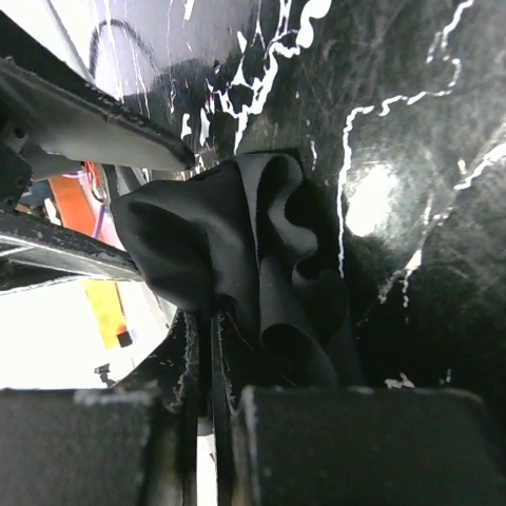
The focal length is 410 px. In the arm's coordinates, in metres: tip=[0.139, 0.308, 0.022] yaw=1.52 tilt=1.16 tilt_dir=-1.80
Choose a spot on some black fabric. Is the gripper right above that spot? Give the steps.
Black fabric: pixel (221, 239)
Going straight down, the gripper lands at: (245, 298)
Offset right in the picture ≈ 0.009 m (measured parallel to the ground, though from here the point appears left of the landing spot)
Offset up in the picture ≈ 0.040 m
Picture right, in the arm's axes = (cos(yaw), sin(yaw)) = (cos(1.52), sin(1.52)) = (0.051, 0.999)
Picture up, in the arm's axes = (-sin(yaw), cos(yaw)) = (-0.999, 0.051)
Move = offset right × picture right + offset up × picture up = 0.009 × (0.051, 0.999) + 0.040 × (-0.999, 0.051) = (-0.040, 0.011) m
Goal = tip + move = (0.139, 0.308) + (-0.040, 0.011) = (0.099, 0.319) m
Distance to move = √((-0.040)² + 0.011²) = 0.041 m
Lined up (within 0.02 m)? 0.041 ≥ 0.02, so no
